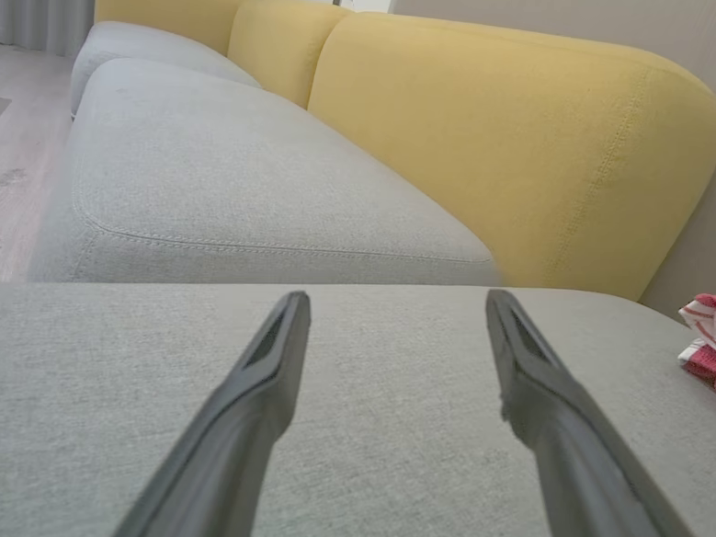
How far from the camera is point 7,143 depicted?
1.366 m

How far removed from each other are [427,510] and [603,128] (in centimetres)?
59.7

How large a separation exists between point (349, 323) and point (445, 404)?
8.6 centimetres

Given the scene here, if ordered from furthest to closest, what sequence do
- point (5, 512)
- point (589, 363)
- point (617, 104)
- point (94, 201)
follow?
point (617, 104) → point (94, 201) → point (589, 363) → point (5, 512)

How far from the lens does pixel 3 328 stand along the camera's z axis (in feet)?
0.699

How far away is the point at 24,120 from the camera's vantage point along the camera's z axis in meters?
1.582

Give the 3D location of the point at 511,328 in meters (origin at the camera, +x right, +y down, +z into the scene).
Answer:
(0.031, 0.012, 0.087)

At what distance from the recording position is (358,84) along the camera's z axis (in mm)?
1188

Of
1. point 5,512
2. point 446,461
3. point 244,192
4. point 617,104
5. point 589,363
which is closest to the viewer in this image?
point 5,512

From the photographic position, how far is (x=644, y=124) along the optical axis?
0.573m

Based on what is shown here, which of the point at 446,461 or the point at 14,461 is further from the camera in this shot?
the point at 446,461

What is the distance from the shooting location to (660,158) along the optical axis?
60.1cm

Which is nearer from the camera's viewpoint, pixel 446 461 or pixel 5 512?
pixel 5 512

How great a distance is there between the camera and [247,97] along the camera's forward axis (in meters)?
1.050

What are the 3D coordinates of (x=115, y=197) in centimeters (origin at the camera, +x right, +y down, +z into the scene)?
(-23.3, -6.9, 44.9)

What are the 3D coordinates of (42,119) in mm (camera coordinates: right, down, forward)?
(-1120, -533, 1652)

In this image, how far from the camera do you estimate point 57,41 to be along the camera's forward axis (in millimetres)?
2800

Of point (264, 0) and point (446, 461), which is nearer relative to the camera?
point (446, 461)

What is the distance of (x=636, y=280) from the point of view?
2.405 ft

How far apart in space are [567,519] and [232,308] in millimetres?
242

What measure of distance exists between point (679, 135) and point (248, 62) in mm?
1852

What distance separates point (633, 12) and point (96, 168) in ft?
3.237

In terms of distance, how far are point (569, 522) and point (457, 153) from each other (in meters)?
0.813
